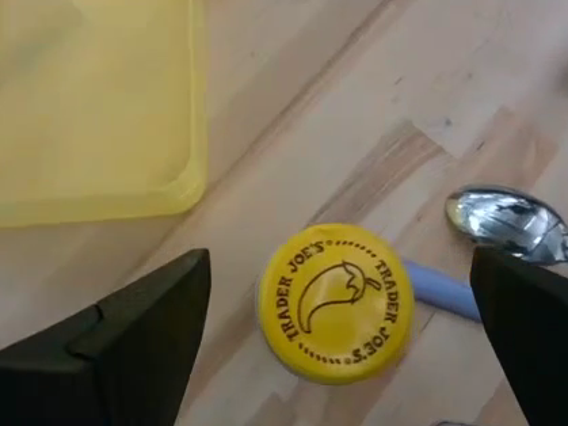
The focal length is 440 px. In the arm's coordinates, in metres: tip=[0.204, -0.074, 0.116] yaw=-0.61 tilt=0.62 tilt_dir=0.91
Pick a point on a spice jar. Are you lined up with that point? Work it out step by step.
Spice jar: at (336, 301)
Spot straight below the gripper: (333, 273)
Error right in the picture ≈ 0.001 m
Error up in the picture ≈ -0.009 m
Picture right, in the arm's axes = (cos(yaw), sin(yaw)) = (cos(-0.61), sin(-0.61)) = (0.820, -0.573)
Picture up, in the arm's axes = (-sin(yaw), cos(yaw)) = (0.573, 0.820)
Move = error right × picture right + error up × picture up = 0.001 × (0.820, -0.573) + (-0.009) × (0.573, 0.820) = (-0.004, -0.008) m
New position = tip + move = (0.204, -0.074) + (-0.004, -0.008) = (0.200, -0.082) m
Distance to move = √((-0.004)² + (-0.008)²) = 0.009 m
Lined up (within 0.02 m)? 0.009 < 0.02, so yes
